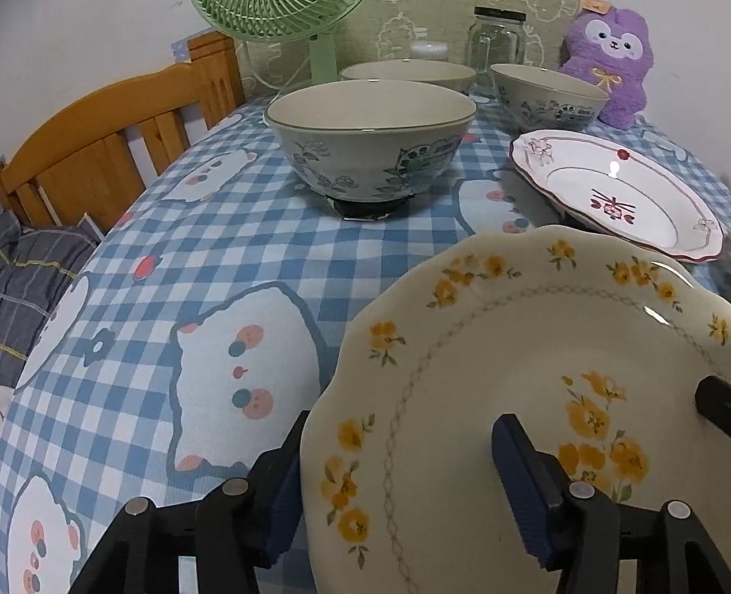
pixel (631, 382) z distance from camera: 12.1 centimeters
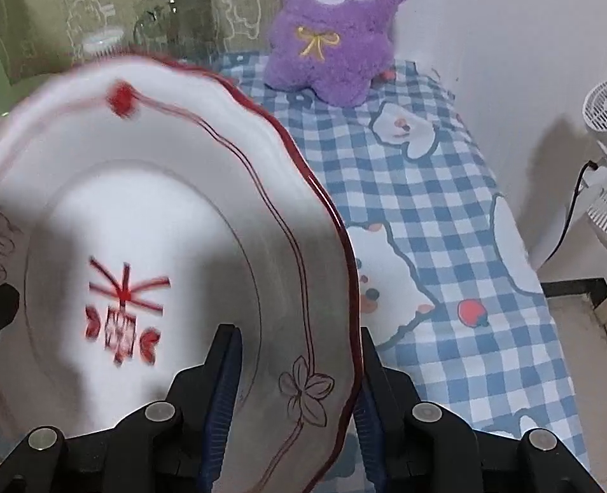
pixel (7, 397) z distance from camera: 11.4 centimeters
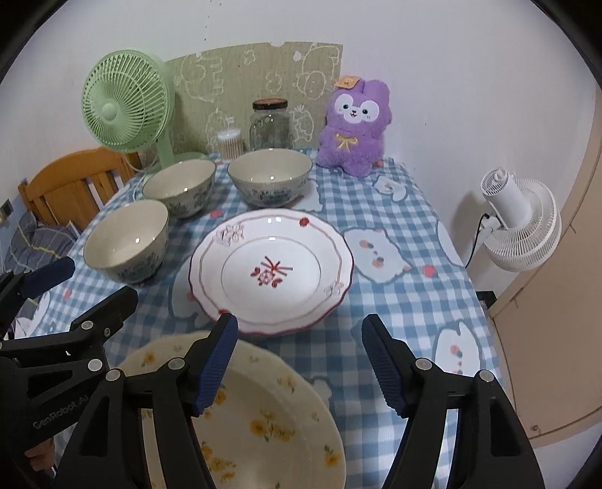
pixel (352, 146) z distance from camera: 40.4 centimeters
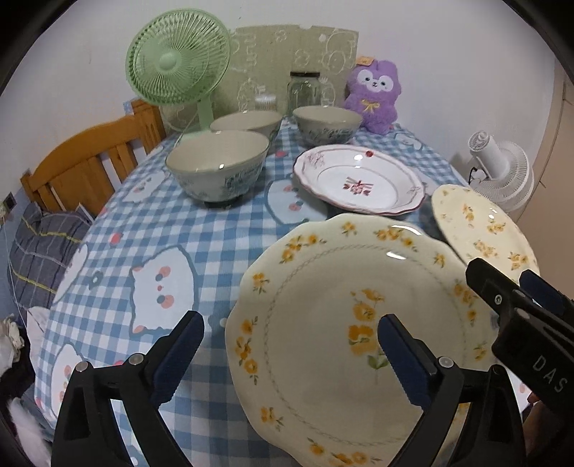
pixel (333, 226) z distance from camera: 19.8 centimeters
